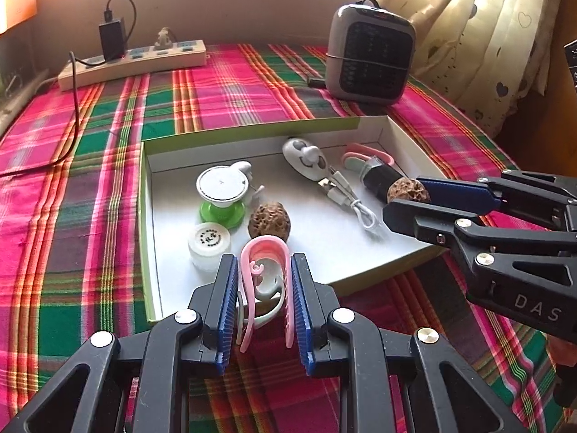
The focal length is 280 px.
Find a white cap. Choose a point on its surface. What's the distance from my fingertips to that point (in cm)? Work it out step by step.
Where the fingertips would meet: at (261, 264), depth ≈ 13.1 cm
White cap: at (209, 243), depth ≈ 16.4 cm
Ahead = object depth - fingertip depth = 16.4 - 13.1 = 3.3 cm
Right of the fingertips ≈ -3.1 cm
Down from the fingertips ≈ -0.3 cm
Straight-line distance = sqrt(ahead^2 + right^2 + down^2) = sqrt(3.3^2 + (-3.1)^2 + (-0.3)^2) = 4.5 cm
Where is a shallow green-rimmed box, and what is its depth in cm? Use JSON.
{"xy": [244, 134], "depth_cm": 23.1}
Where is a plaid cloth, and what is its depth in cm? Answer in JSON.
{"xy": [36, 245], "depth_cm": 16.7}
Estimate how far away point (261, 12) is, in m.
0.504
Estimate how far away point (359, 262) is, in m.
0.184
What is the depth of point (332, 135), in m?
0.261
